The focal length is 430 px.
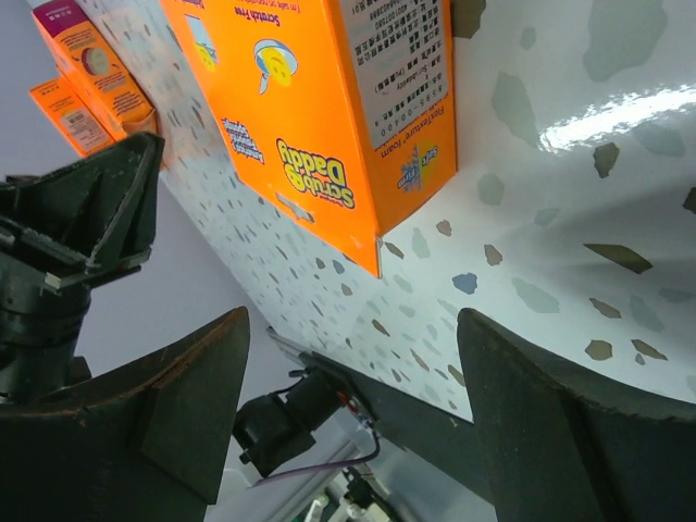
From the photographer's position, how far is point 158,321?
2.517 ft

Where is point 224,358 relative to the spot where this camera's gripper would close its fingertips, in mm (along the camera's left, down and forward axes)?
(36, 8, -28)

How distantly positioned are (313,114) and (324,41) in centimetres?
2.5

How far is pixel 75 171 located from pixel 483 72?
0.244 meters

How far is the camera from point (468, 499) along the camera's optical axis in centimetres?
42.9

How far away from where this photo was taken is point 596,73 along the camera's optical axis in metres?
0.098

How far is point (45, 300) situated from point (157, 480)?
0.804 feet

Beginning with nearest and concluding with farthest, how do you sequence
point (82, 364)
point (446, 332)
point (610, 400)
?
point (610, 400) → point (446, 332) → point (82, 364)

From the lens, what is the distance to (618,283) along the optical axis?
5.11 inches

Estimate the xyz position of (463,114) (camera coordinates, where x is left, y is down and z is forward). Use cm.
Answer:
(-3.4, -4.9, 13.6)

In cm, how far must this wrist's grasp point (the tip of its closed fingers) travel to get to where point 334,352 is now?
37.4

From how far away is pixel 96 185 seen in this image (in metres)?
0.254

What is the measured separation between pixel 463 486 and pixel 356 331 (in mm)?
191

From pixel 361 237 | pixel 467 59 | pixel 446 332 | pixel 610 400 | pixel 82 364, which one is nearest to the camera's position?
pixel 610 400

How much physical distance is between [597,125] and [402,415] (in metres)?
0.375

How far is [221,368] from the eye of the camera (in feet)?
0.387

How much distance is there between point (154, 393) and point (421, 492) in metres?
0.628

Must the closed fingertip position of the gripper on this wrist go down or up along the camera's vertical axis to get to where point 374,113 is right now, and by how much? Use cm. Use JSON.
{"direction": "up", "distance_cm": 5.8}

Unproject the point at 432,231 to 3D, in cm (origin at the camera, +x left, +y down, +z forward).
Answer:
(-3.4, -1.6, 19.1)

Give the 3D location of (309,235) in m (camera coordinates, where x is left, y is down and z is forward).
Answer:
(0.035, -0.024, 0.322)

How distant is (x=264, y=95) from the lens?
0.434 ft

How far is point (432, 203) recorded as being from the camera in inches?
7.02

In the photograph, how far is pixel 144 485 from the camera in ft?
0.251

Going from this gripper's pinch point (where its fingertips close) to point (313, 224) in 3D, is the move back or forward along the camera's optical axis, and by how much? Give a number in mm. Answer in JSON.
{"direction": "forward", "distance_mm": 22}

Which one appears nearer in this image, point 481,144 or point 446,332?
point 481,144

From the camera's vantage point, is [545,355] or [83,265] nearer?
[545,355]

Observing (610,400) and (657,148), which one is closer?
(610,400)
